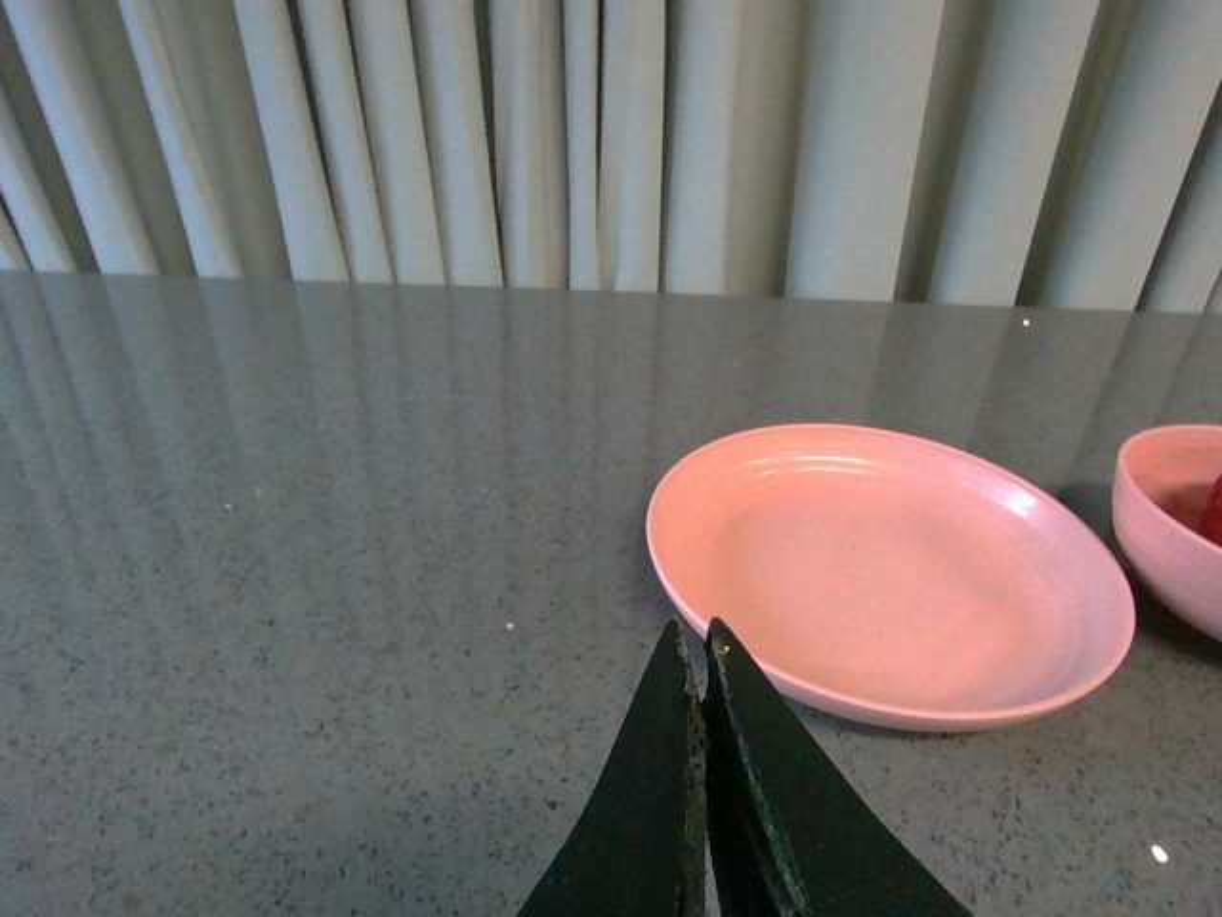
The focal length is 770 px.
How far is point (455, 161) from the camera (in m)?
0.629
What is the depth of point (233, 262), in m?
0.701
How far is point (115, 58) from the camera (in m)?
0.621
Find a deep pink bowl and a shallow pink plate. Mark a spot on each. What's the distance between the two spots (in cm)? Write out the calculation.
Deep pink bowl: at (1169, 467), depth: about 35.5 cm
Shallow pink plate: at (909, 587), depth: about 33.0 cm
Difference across the image: about 14.3 cm
Depth difference = 35.5 - 33.0 = 2.5 cm
Total distance = sqrt(difference across the image^2 + depth difference^2) = sqrt(14.3^2 + 2.5^2) = 14.5 cm
